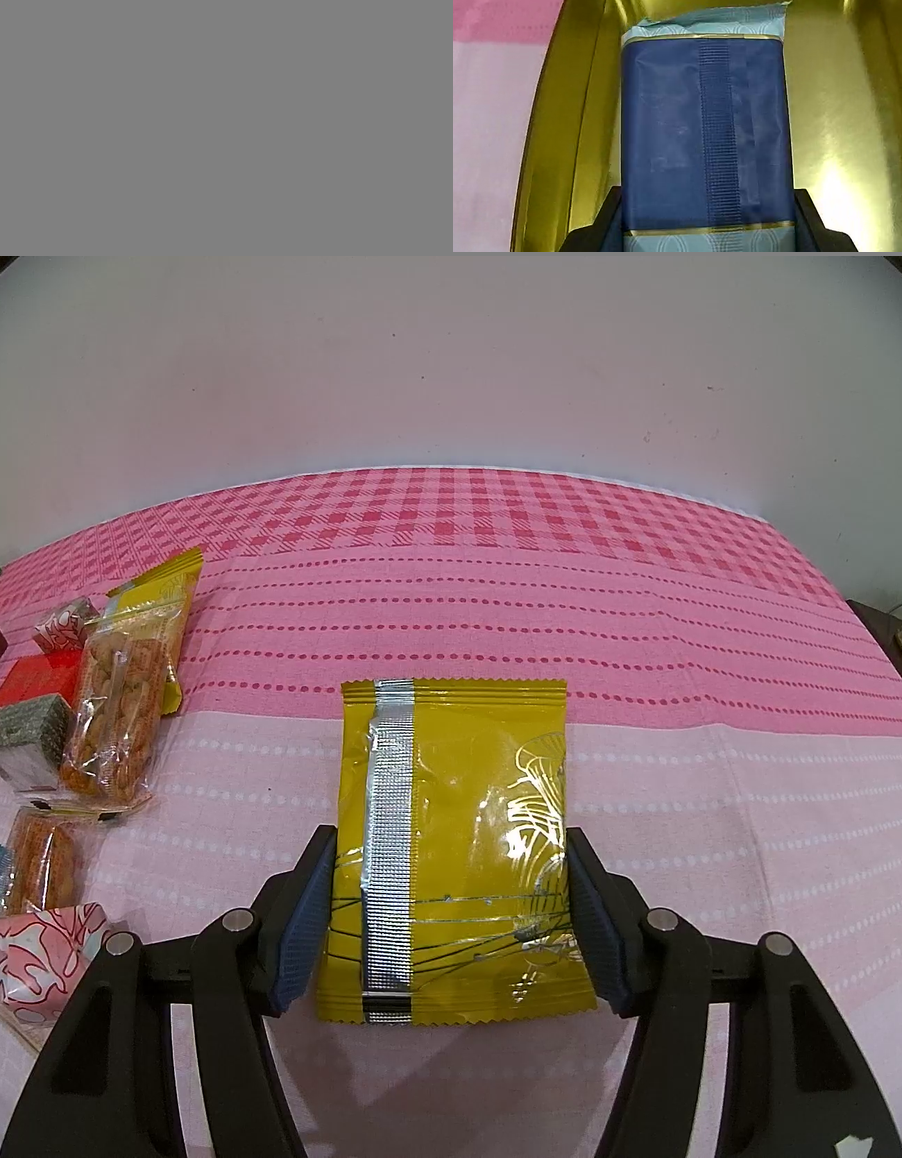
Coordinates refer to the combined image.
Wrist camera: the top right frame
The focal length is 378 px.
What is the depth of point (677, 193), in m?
0.103
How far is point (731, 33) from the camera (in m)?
0.118
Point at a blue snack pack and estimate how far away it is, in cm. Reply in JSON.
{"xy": [706, 125], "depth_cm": 10.8}
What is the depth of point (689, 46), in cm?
11.5
